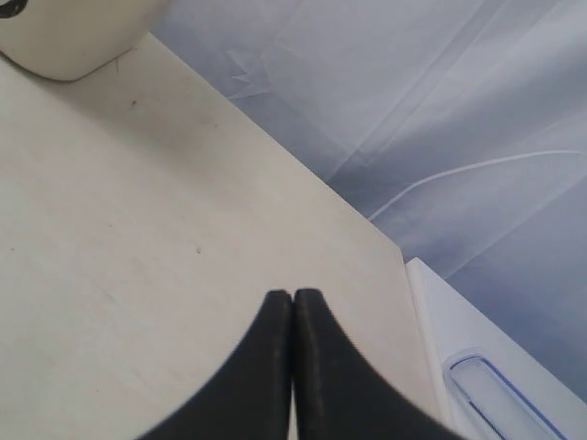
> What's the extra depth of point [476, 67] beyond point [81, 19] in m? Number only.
0.334
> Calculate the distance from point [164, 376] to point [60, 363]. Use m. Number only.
0.067
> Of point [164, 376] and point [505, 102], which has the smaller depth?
point [164, 376]
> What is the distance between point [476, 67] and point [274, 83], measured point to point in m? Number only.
0.310
